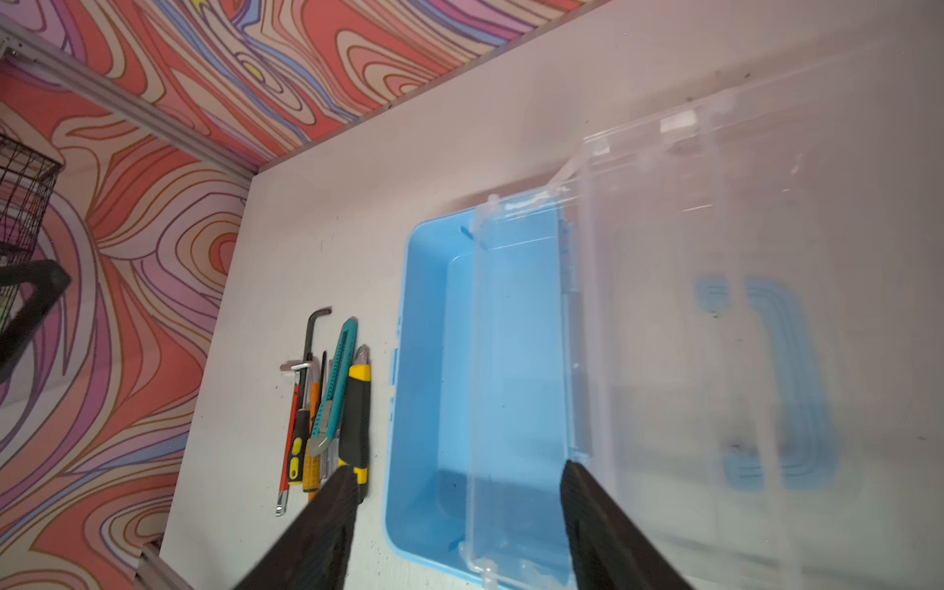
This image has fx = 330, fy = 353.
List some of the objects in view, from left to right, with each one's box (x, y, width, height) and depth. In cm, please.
yellow black screwdriver: [302, 351, 25, 151]; 39.9 cm
teal utility knife: [306, 317, 51, 140]; 39.3 cm
blue plastic box: [384, 207, 186, 377]; 31.2 cm

